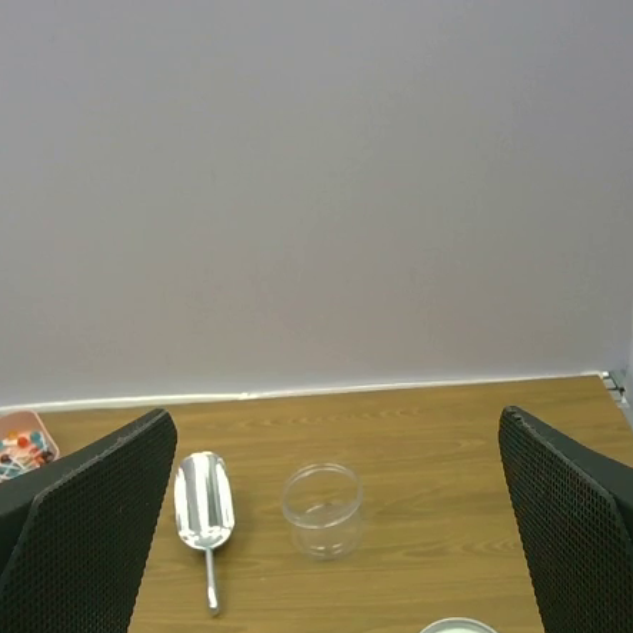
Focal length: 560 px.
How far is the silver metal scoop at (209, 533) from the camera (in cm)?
57.1
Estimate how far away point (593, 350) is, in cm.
79.8
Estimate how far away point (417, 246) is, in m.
0.743
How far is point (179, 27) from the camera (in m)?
0.636
